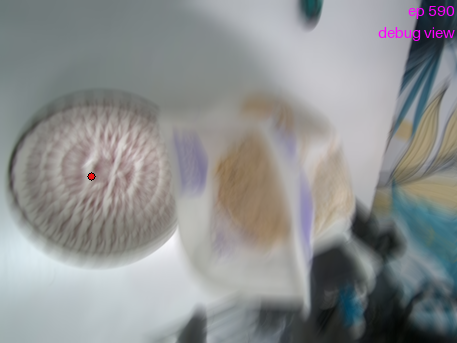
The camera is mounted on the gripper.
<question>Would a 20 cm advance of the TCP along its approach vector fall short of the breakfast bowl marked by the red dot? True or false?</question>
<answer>false</answer>
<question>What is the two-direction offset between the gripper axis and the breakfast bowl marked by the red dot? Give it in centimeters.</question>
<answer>13.3 to the left, then 1.4 up</answer>
